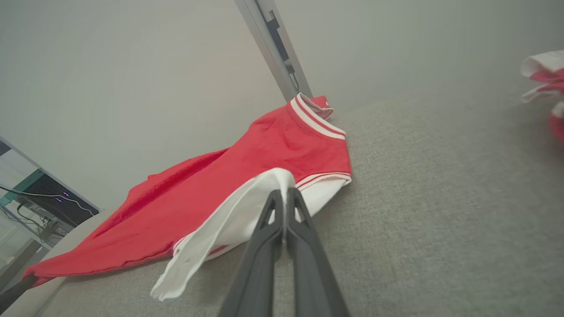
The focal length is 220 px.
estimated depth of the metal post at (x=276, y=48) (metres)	0.489
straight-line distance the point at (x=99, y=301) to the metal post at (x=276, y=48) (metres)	0.531
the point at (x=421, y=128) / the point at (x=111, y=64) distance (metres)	0.702
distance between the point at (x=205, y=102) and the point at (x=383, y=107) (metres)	0.476
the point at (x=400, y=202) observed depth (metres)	0.141
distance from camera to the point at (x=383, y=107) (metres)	0.248
